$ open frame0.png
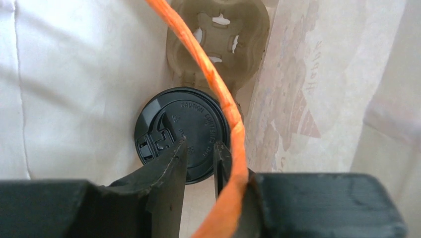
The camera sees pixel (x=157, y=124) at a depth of 17.3 centimetres.
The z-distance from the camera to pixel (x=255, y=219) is 3.3 centimetres.
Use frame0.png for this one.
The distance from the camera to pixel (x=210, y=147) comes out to 16.5 centimetres.
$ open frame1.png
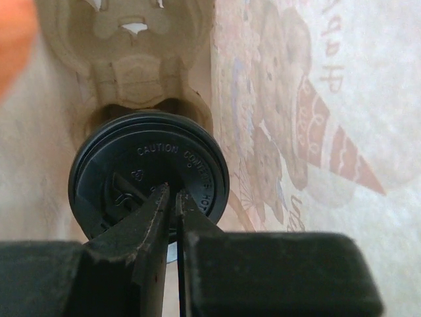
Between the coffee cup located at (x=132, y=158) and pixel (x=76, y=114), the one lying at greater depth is pixel (x=76, y=114).
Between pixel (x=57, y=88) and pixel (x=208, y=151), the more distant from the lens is pixel (x=57, y=88).
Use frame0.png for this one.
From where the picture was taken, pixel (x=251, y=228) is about 3.4 centimetres away.
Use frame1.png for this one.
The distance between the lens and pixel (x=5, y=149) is 18.2 centimetres.
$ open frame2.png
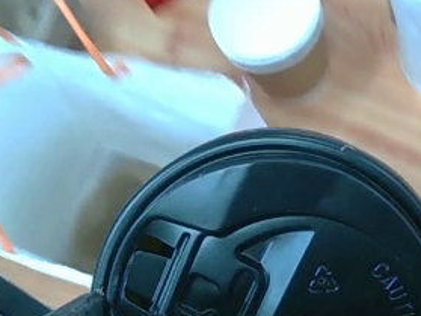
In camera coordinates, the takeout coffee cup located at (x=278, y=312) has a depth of 13.9 centimetres.
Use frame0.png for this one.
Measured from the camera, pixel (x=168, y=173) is 8.6 centimetres away.
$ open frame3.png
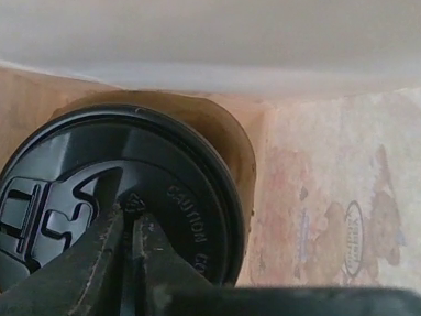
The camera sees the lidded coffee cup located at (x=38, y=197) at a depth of 17.3 centimetres.
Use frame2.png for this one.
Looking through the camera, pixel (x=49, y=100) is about 41.1 centimetres away.
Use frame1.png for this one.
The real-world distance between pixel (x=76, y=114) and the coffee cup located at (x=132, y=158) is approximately 10.6 centimetres.
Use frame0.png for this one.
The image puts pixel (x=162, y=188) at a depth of 7.4 centimetres.
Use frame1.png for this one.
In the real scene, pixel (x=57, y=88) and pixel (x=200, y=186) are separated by 13.8 centimetres, point to point.
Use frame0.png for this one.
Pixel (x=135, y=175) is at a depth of 8.6 centimetres.
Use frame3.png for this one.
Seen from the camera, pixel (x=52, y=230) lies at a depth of 17.2 centimetres.
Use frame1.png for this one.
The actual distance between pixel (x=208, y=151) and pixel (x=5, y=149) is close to 14.6 centimetres.
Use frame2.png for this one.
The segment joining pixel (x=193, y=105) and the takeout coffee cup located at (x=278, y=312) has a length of 20.1 centimetres.
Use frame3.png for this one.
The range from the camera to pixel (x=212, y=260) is 17.5 centimetres.
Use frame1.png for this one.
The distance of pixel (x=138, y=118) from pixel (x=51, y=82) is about 10.7 centimetres.
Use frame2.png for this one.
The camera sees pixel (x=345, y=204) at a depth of 13.8 centimetres.
